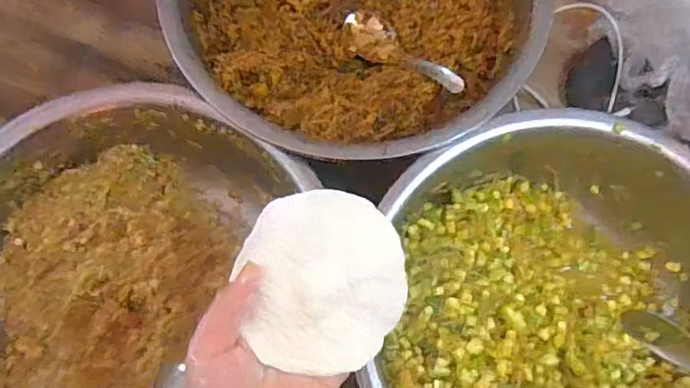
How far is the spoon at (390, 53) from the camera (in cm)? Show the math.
Edge pixels: (347, 14), (460, 94)
Physical span across the line of sight ≈ 14.2 cm
Apparent span = √((460 − 347)² + (94 − 14)²) = 138 px
Focal length ≈ 550 px
Distance from the camera = focal length × physical span ÷ apparent span = 550 × 14.2 ÷ 138 = 56.6 cm
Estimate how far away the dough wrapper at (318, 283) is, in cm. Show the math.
Edge pixels: (318, 189), (318, 377)
Physical span across the line of sight ≈ 11.2 cm
Apparent span = 377 − 189 = 188 px
Distance from the camera = focal length × physical span ÷ apparent span = 550 × 11.2 ÷ 188 = 32.8 cm
